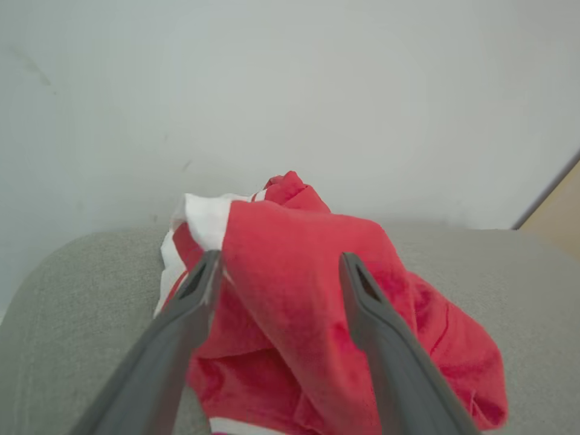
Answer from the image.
(1) What's the camera depth reading for the seat at (502, 284)?
A) 341 mm B) 495 mm
Solution: A)
(2) What's the camera depth reading for point (493, 277)?
A) 353 mm B) 697 mm
Solution: A)
(3) What's the camera depth reading for point (119, 42)?
A) 108 mm B) 67 mm C) 285 mm D) 175 mm
Solution: C)
